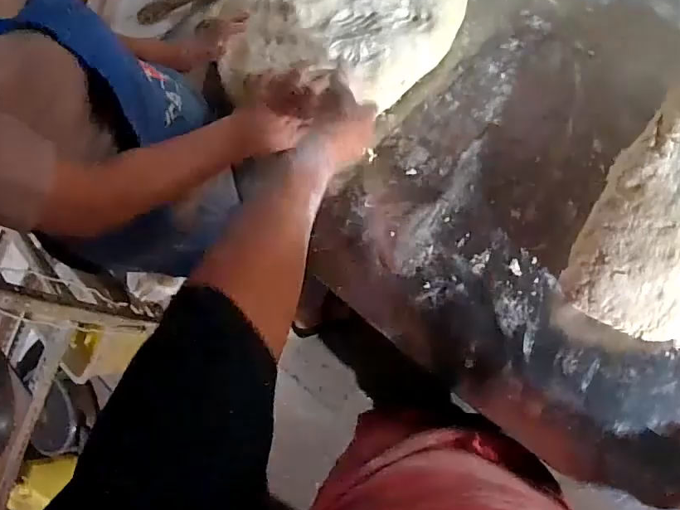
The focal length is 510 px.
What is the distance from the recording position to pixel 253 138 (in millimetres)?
578

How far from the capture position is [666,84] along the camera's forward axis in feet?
2.058

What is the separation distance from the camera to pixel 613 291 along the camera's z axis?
0.497 meters

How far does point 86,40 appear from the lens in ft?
1.563

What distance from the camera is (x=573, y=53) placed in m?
0.663

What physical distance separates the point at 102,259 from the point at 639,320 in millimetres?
653

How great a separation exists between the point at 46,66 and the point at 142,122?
0.439 ft

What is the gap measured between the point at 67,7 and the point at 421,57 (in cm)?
48.5

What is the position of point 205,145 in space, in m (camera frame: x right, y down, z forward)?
(-0.151, -0.116, 0.542)

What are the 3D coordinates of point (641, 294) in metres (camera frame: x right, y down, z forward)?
(0.324, 0.052, 0.485)

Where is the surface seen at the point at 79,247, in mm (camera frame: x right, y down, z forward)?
(-337, 1, 594)

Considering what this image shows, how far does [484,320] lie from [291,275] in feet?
1.064

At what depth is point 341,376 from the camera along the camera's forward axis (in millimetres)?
1350

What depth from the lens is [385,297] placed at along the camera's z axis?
2.239 feet

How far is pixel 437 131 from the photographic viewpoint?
27.60 inches

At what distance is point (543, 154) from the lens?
2.137ft
